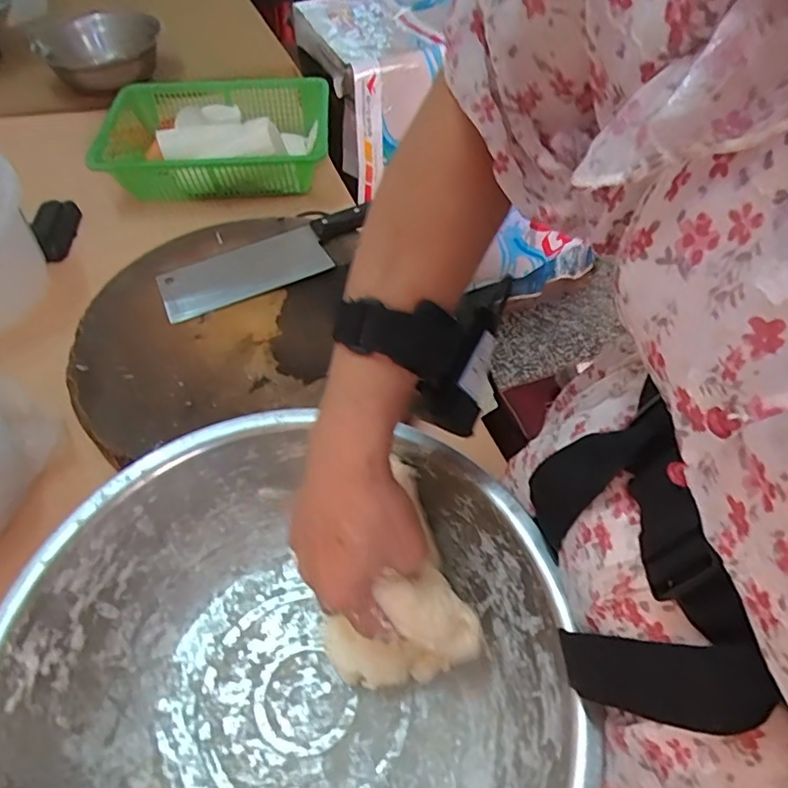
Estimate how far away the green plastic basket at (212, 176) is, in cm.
78.6
